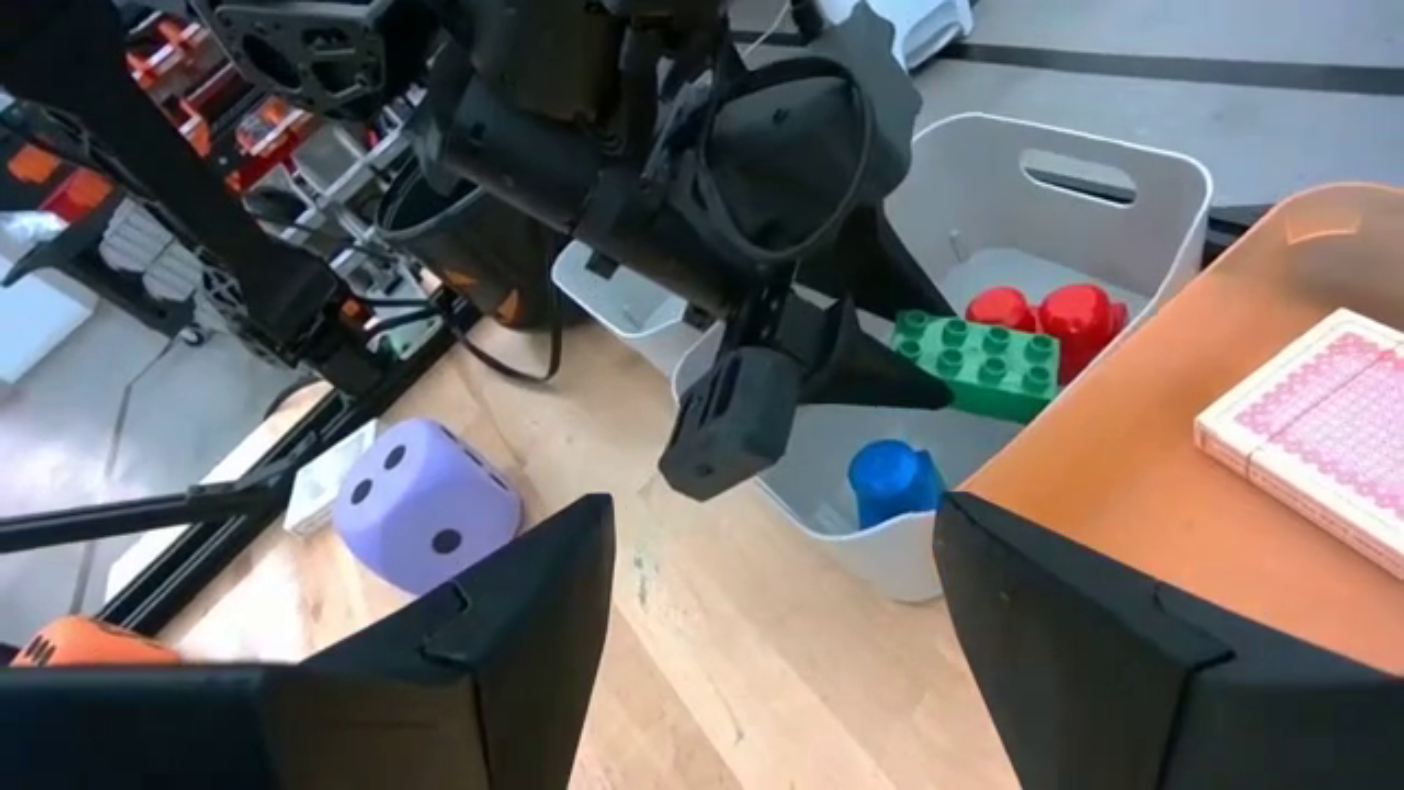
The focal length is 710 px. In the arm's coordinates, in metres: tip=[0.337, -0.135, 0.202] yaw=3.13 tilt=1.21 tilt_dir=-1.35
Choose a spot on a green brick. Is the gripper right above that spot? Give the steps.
Green brick: at (992, 360)
Where the gripper would land: below the picture
Offset right in the picture ≈ 0.038 m
Offset up in the picture ≈ 0.138 m
Picture right, in the arm's axes = (cos(yaw), sin(yaw)) = (cos(3.13), sin(3.13)) = (-1.000, 0.012)
Picture up, in the arm's axes = (-sin(yaw), cos(yaw)) = (-0.012, -1.000)
Move = offset right · picture right + offset up · picture up = 0.038 · (-1.000, 0.012) + 0.138 · (-0.012, -1.000) = (-0.040, -0.138) m
Goal = tip + move = (0.337, -0.135) + (-0.040, -0.138) = (0.297, -0.273) m
Distance to move = √((-0.040)² + (-0.138)²) = 0.144 m
Lined up (within 0.02 m)? 0.144 ≥ 0.02, so no
